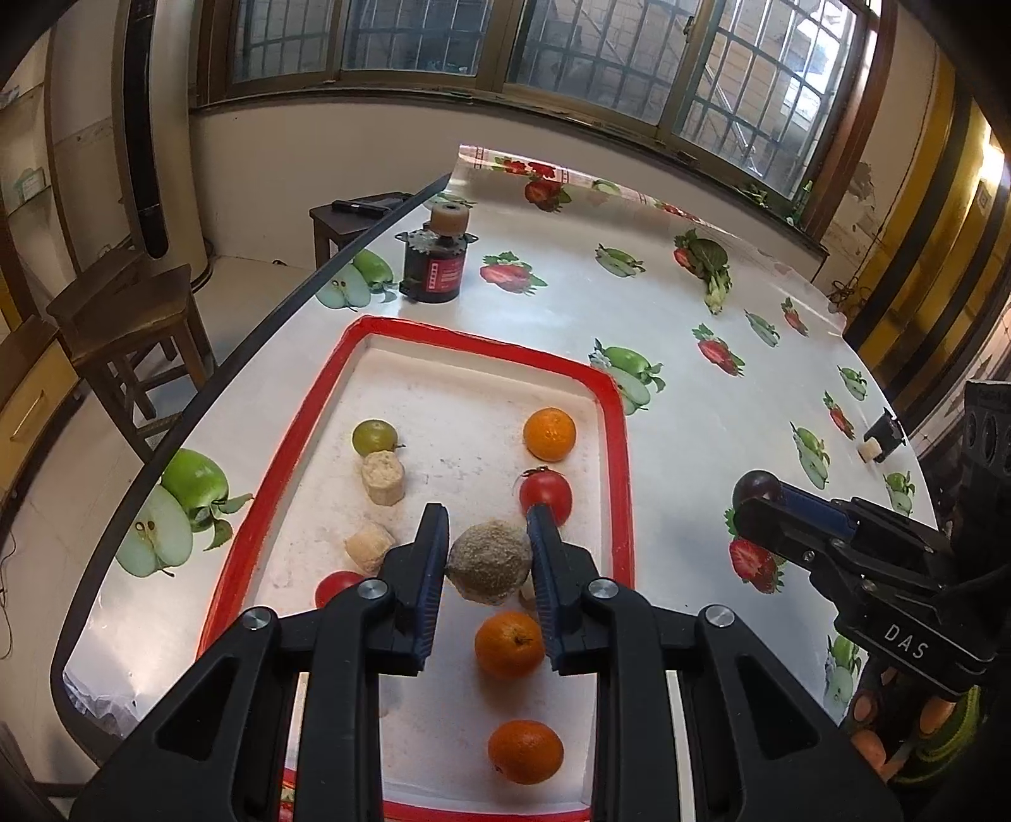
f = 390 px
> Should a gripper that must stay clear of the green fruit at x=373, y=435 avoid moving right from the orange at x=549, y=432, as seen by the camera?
no
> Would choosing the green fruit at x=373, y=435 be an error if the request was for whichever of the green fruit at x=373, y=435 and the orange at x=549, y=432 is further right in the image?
yes
